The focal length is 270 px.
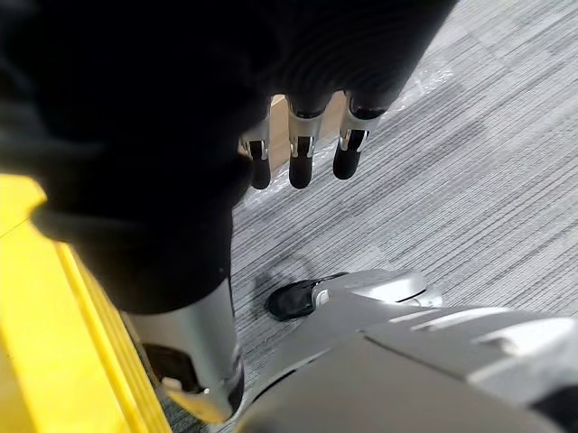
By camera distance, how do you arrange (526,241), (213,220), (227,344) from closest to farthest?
(213,220)
(227,344)
(526,241)

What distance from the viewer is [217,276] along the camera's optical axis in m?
0.063

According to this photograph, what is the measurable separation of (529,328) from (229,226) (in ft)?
0.508

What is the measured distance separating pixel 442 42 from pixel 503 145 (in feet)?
0.935

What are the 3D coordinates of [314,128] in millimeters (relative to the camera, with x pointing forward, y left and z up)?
(151, -18, 55)

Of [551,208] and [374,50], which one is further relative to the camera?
[551,208]

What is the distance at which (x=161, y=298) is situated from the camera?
56 mm

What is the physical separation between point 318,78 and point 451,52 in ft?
2.534

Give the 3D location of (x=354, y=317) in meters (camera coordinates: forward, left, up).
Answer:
(0.162, -0.043, -0.053)

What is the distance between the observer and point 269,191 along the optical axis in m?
0.599

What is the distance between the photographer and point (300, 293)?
1.765ft

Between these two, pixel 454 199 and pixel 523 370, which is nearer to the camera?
pixel 523 370

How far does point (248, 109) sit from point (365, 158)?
587 mm

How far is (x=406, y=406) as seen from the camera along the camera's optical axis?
9.9 cm

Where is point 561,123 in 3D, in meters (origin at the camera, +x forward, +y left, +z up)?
(0.563, -0.590, 0.221)

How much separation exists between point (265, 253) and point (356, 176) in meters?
0.256

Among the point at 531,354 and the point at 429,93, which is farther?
the point at 429,93

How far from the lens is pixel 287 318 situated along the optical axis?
53.0 cm

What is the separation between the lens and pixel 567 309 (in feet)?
1.626

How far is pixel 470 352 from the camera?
0.380ft

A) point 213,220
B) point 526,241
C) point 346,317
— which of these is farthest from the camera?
point 526,241

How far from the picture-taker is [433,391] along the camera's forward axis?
0.102 metres

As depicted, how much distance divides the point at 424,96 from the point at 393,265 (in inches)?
15.31
